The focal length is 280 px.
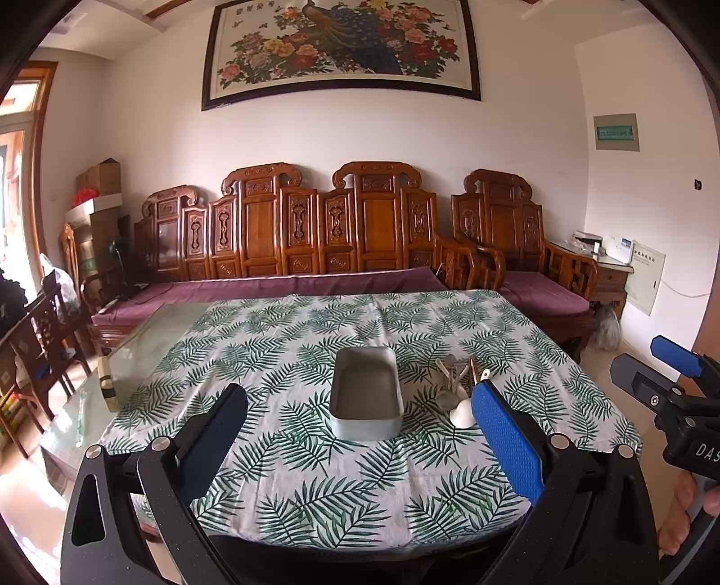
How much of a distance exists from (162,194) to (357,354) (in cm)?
179.0

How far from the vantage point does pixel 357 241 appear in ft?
5.049

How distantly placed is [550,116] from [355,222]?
168.6 centimetres

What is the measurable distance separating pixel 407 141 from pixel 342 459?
1630 mm

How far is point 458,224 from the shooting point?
5.055 ft

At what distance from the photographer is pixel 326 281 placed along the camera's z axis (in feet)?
4.676

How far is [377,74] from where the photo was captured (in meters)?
1.218

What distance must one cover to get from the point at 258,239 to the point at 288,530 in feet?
4.987

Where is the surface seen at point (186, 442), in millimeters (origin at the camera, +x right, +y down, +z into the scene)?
(-56, 44, 69)

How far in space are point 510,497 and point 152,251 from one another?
2.147 meters

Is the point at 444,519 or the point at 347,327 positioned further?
the point at 347,327

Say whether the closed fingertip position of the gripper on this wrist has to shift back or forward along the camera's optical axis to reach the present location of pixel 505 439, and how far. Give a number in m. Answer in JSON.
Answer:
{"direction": "back", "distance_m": 0.049}

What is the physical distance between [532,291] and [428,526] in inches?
49.93

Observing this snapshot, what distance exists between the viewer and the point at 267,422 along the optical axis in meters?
0.447

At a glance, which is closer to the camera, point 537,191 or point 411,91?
point 411,91

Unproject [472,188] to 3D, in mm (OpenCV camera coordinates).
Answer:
(695, -726, 1492)

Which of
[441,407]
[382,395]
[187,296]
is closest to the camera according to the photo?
[441,407]

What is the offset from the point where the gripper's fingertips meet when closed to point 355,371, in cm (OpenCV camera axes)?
(-0.8, 10.3, 44.3)

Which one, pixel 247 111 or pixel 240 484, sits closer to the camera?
pixel 240 484

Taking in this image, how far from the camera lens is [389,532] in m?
0.265

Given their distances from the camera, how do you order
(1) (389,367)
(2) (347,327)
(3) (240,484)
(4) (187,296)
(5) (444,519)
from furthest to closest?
(4) (187,296) > (2) (347,327) > (1) (389,367) > (3) (240,484) > (5) (444,519)

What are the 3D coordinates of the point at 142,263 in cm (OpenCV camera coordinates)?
(-153.0, -30.6, 149.8)

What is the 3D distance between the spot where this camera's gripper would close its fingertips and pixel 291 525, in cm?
30.3

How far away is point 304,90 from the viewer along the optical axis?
49.24 inches

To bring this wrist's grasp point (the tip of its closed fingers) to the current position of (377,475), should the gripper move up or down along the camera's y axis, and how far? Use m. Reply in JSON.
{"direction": "down", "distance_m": 0.214}

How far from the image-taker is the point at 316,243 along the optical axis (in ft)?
5.035

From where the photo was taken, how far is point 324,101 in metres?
1.309
